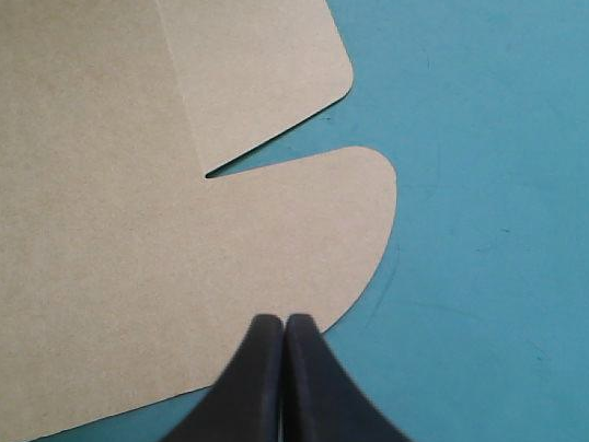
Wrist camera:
**Is point (0, 427) located more distant from the camera compared to point (38, 10)? (Y/N)**
N.

**What's the depth of point (527, 374) in this frame?**
10.3 inches.

**Please report the distance between the lens and point (512, 210).**
11.4 inches.

**Please report the distance between the lens and point (246, 342).**
4.0 inches.

**what is distance of point (316, 187) to the camera**
11.2 inches.

